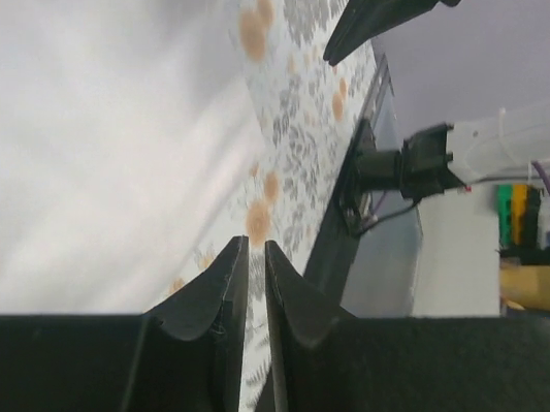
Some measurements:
[request] Seen from the camera, which is farther off, the surface at [294, 162] or the surface at [129, 50]?
[reply] The surface at [294, 162].
[request] Estimate depth: the surface at [117, 308].
[reply] Approx. 9.2 inches.
[request] Is it more than 0.86 inches from the camera to the surface at [34, 325]? Return a boolean.
[reply] True
[request] Find out if the surface at [542, 154] is farther than 10 inches from the camera
Return a boolean.
[reply] True
[request] Of the surface at [301, 130] and the surface at [70, 52], which sits deeper in the scene?
[reply] The surface at [301, 130].
